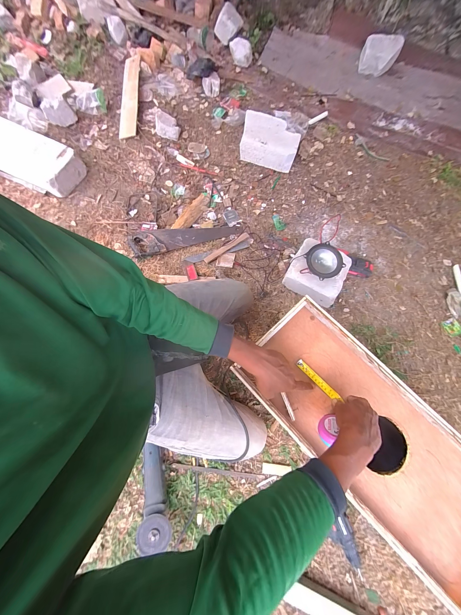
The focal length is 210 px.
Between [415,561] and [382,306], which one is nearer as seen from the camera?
[415,561]

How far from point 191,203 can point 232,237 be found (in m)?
0.27

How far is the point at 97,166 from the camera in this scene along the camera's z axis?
3.379 feet

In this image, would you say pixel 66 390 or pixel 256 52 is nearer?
pixel 66 390

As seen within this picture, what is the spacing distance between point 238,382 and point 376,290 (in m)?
0.68

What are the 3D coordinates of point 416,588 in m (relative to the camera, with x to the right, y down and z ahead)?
(0.544, 0.822, 0.624)

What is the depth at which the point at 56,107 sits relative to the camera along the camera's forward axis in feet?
3.31

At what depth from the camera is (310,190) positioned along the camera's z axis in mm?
1031

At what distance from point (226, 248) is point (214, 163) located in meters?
0.50

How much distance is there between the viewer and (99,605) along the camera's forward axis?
0.586 feet

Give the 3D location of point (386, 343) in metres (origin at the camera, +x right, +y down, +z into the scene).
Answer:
(0.586, 0.136, 0.802)

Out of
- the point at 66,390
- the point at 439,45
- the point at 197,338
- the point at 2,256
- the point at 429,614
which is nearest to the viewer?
the point at 2,256

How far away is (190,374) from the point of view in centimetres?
57.3

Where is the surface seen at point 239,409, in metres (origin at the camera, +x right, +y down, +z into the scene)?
(0.026, 0.309, 0.644)

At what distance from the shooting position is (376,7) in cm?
105.9

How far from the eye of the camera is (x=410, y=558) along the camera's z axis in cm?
40.6

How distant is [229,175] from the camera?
3.476 ft

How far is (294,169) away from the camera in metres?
1.07

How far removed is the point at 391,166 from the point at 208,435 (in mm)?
1423

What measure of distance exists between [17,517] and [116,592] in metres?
0.11

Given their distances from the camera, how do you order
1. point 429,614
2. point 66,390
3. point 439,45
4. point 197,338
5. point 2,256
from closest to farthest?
point 2,256 → point 66,390 → point 197,338 → point 429,614 → point 439,45

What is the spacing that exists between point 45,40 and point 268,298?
187.7 centimetres
